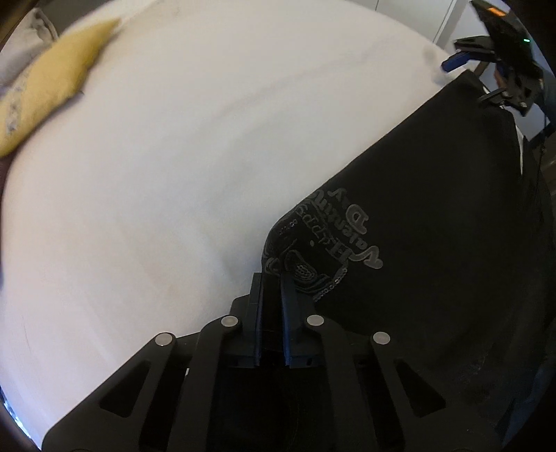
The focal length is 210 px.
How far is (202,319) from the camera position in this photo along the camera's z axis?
0.140 m

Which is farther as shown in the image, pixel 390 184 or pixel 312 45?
pixel 312 45

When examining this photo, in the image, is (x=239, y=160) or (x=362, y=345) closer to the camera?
(x=362, y=345)

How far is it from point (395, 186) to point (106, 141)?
0.312m

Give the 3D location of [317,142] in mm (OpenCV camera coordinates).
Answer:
(41, -75, 178)

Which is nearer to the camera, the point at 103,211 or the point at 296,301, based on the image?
the point at 296,301

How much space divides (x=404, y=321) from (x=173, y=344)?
16.2 cm

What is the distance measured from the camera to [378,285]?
145mm

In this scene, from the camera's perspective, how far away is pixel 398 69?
0.727ft

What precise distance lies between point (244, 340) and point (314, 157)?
15.1 centimetres

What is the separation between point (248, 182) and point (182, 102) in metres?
0.132

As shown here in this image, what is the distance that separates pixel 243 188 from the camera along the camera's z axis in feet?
0.545

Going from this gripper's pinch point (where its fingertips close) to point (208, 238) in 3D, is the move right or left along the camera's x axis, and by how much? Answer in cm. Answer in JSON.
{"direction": "left", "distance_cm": 4.7}

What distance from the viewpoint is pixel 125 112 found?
0.195m

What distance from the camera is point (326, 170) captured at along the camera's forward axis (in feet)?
0.562

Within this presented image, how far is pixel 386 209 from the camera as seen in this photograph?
15.8 centimetres

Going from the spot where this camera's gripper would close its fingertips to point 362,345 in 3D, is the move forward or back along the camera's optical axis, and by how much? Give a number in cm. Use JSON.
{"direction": "back", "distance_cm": 6.4}

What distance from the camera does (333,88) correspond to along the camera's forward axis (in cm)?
19.9

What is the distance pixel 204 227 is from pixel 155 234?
4.3 centimetres

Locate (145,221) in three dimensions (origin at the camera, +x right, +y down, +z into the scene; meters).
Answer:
(-0.107, -0.004, 0.159)

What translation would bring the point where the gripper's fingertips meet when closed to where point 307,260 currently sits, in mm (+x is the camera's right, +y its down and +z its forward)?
(25, -11, 17)

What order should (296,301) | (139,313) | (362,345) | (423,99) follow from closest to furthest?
(362,345), (296,301), (139,313), (423,99)

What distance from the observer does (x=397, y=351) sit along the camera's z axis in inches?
2.24

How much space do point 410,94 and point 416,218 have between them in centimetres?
19.4

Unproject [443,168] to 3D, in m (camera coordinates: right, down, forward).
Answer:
(0.172, -0.058, 0.158)

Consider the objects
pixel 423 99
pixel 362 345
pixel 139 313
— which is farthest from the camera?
pixel 423 99

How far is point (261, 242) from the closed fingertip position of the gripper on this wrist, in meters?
0.034
